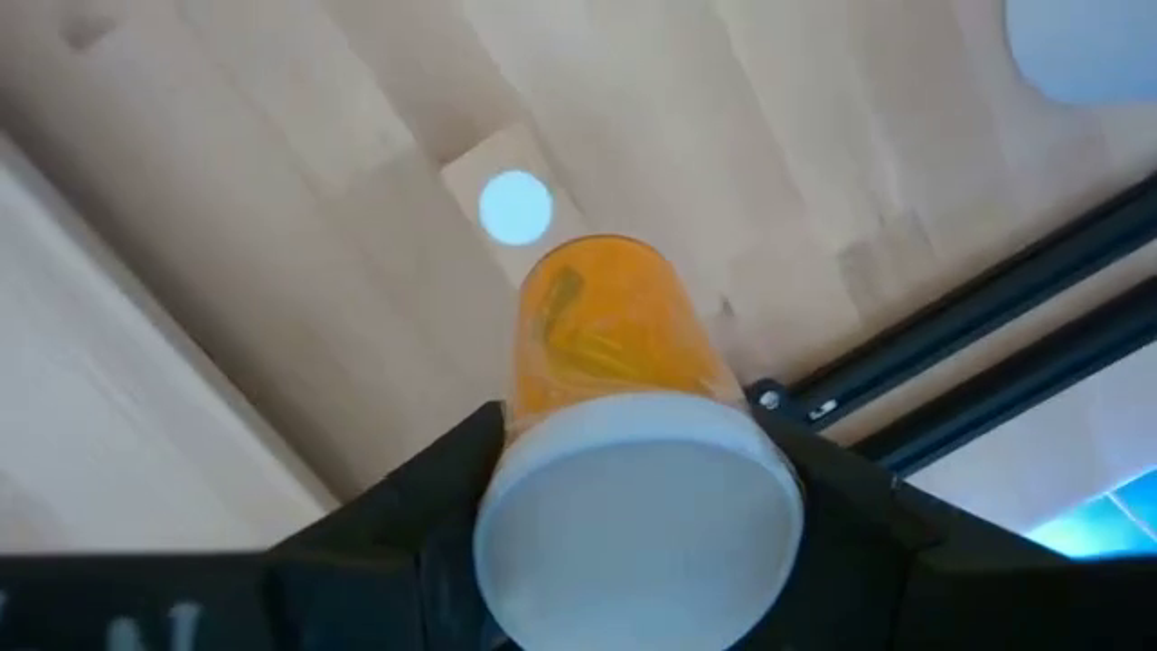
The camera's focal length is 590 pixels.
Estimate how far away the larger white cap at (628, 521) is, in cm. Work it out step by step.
Physical span: about 4.2 cm
Opposite edges: (478, 521), (801, 521)
Apparent span = 801 - 478 = 323 px
Depth = focal length * physical span / apparent span = 590 * 4.2 / 323 = 7.7 cm
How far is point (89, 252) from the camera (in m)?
0.222
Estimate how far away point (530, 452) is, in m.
0.070
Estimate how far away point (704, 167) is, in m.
0.269
